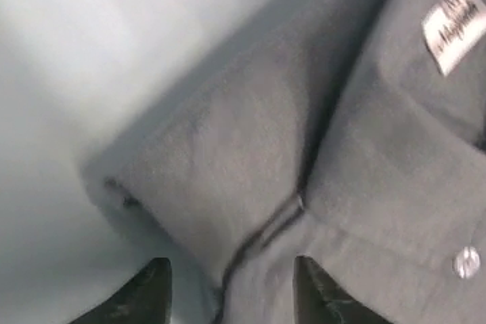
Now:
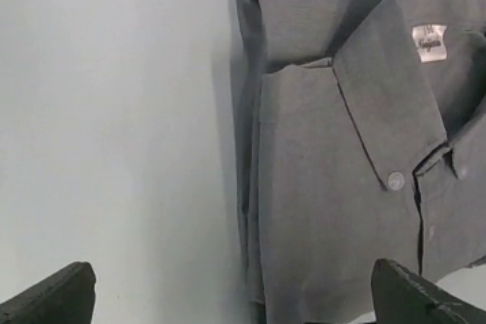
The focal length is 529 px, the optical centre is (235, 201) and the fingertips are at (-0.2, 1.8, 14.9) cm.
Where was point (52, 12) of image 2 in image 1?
out of view
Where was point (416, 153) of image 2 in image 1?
[485, 209]
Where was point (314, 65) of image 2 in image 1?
[277, 229]
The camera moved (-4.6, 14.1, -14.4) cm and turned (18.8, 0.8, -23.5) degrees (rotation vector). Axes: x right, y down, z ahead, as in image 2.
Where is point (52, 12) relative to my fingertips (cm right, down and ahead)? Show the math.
In image 1: out of view, so can't triangulate
Estimated depth ~ 22.8 cm
Right of the camera = (x - centre x) * depth / focal length = (52 - 235) * 22.8 / 529 = -7.9 cm
Down from the camera = (y - centre y) * depth / focal length = (12 - 201) * 22.8 / 529 = -8.1 cm
Offset = (right, down, depth) - fingertips = (-7.9, -8.1, 22.8) - (-0.2, 1.8, 14.9) = (-7.7, -9.9, 7.9) cm
Is that point where the fingertips would close? no
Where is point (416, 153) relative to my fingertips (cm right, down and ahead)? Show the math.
In image 1: (485, 209)
Lens distortion: small
Corrected for the turn = (485, 209) rotated by (-18.8, -0.8, 23.5) degrees = (436, 495)
Parallax in y = 495 - 153 = 342 px
Pixels from centre = 495 - 201 = 294 px
Depth = (focal length * move down - pixels from centre * move ahead) / parallax = (529 * 14.1 - 294 * (-14.4)) / 342 = (7458.9 - (-4233.6)) / 342 = 11692.5 / 342 = 34.2 cm
Right of the camera = (x - centre x) * depth / focal length = (416 - 235) * 34.2 / 529 = 11.7 cm
Down from the camera = (y - centre y) * depth / focal length = (153 - 201) * 34.2 / 529 = -3.1 cm
Offset = (right, down, depth) - fingertips = (11.7, -3.1, 34.2) - (-0.2, 1.8, 14.9) = (11.9, -4.9, 19.3) cm
Is that point where the fingertips would close? no
